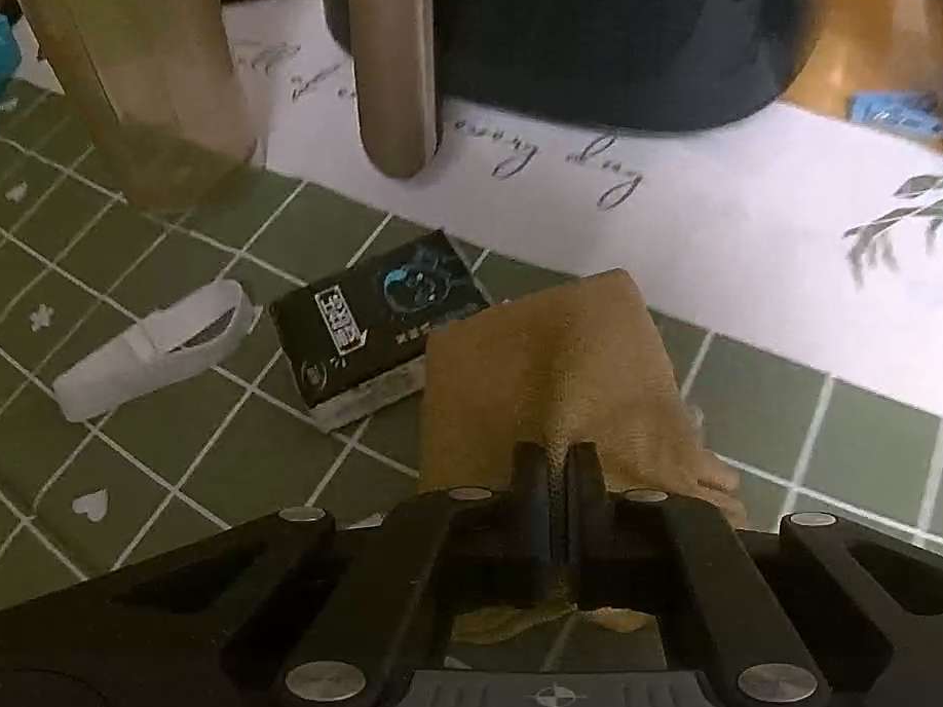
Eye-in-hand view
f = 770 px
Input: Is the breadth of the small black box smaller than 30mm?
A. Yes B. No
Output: B
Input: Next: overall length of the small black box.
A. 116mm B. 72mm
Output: B
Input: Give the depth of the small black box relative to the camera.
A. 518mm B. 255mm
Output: B
